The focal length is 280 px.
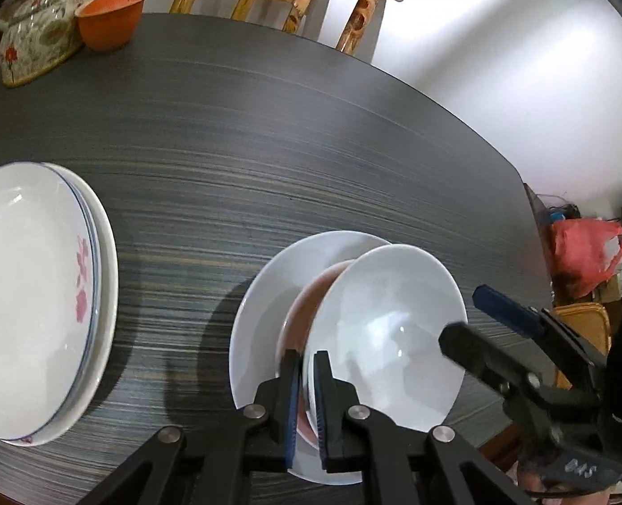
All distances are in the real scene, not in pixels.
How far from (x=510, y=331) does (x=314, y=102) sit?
42.7 centimetres

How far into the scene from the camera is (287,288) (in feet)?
0.450

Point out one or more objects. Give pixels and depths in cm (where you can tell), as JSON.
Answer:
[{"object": "pink-brown bowl", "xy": [304, 306]}, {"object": "orange lidded cup", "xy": [111, 16]}, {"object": "dark striped table", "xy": [264, 154], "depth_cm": 22.5}, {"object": "white bowl", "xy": [385, 328], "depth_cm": 15.5}, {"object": "red bag", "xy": [582, 253]}, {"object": "larger white plate", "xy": [264, 298], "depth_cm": 13.2}]

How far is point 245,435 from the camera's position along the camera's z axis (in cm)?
6.5

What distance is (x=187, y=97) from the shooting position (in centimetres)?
21.0

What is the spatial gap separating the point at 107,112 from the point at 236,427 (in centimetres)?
26.2

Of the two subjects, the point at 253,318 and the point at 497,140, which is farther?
the point at 497,140

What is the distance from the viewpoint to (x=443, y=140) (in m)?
0.396

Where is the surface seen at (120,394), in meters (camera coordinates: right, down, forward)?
(-0.118, 0.084, 0.122)

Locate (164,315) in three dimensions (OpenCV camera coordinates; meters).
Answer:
(-0.092, 0.038, 0.152)

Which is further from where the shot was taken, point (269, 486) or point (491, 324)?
point (491, 324)

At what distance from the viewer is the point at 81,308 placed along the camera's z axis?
105 millimetres

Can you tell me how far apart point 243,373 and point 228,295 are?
0.217 ft

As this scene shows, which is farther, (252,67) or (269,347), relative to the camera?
(252,67)

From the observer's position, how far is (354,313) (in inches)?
5.67

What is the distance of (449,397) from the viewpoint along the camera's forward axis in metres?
0.143

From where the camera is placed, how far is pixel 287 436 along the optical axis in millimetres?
68

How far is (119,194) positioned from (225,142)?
97 mm
